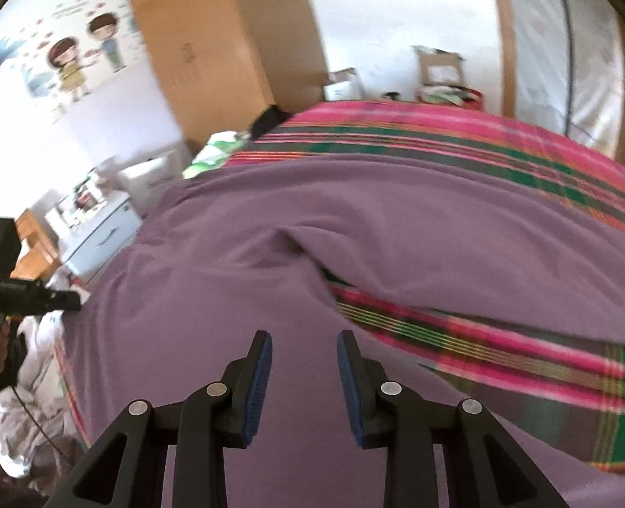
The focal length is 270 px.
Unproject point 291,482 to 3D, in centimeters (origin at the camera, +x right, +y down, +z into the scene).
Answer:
(-1.0, 11.4, 9.8)

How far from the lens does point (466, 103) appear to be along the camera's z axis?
82.2cm

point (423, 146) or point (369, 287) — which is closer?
point (369, 287)

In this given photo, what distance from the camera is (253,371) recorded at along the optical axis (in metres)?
0.084

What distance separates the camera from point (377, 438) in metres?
0.062

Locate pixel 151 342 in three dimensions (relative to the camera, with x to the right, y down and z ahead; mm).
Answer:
(-134, 72, 183)

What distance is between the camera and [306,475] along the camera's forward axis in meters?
0.100

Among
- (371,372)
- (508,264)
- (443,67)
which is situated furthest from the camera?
(443,67)

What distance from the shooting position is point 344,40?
1082 millimetres

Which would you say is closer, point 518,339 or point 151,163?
point 518,339

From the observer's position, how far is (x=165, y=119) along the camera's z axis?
1.335 metres

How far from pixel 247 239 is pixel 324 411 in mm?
162

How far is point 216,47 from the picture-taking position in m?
0.864

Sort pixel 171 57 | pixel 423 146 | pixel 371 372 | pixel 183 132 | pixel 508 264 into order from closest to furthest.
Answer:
pixel 371 372 < pixel 508 264 < pixel 423 146 < pixel 171 57 < pixel 183 132

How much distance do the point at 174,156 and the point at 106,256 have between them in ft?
2.215

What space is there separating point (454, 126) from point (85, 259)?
1.255 metres

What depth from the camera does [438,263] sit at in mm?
177

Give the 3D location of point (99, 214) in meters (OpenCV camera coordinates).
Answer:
(-0.901, -0.185, 0.866)

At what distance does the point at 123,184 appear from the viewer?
3.723ft

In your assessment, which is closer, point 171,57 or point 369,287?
point 369,287

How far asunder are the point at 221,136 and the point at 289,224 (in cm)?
66.6

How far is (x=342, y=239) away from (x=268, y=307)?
7.6 cm

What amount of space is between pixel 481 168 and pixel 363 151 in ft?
0.504
